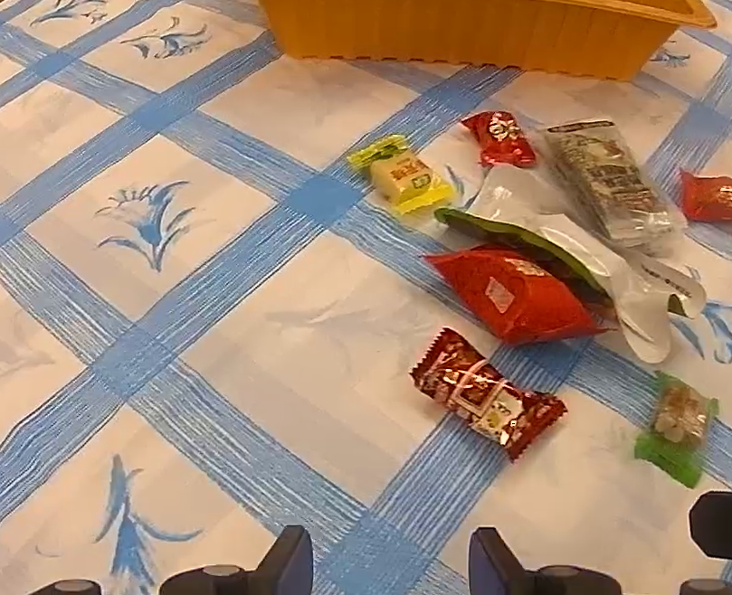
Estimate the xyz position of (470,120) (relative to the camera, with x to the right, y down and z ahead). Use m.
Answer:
(0.052, -0.091, 0.333)

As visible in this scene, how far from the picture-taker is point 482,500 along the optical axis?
220 mm

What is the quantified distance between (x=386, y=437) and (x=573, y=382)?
0.250 ft

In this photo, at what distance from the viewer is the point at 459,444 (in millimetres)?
233

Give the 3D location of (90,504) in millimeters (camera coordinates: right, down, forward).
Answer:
(-98, 70, 215)

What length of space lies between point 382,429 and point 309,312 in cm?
5.9

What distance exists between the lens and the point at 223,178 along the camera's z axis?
0.32 m

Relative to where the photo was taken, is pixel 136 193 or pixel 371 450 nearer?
pixel 371 450

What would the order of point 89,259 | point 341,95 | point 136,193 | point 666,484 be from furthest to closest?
point 341,95
point 136,193
point 89,259
point 666,484

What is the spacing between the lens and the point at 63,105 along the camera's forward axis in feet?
1.19

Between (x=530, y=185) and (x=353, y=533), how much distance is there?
18.6cm

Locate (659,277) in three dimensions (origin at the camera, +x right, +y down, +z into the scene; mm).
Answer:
(121, -11, 262)

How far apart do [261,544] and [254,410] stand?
51mm

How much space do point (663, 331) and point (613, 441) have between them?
0.05 meters

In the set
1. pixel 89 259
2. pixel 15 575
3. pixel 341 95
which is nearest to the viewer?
pixel 15 575

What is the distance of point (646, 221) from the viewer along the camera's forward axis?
281 mm

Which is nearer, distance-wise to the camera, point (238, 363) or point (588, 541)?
point (588, 541)

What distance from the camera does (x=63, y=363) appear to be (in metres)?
0.25

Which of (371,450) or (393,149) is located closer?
(371,450)

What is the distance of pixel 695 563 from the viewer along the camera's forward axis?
0.668 ft

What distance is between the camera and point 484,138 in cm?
32.2

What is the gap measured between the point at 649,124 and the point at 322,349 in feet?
0.80

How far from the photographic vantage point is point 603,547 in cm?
20.9
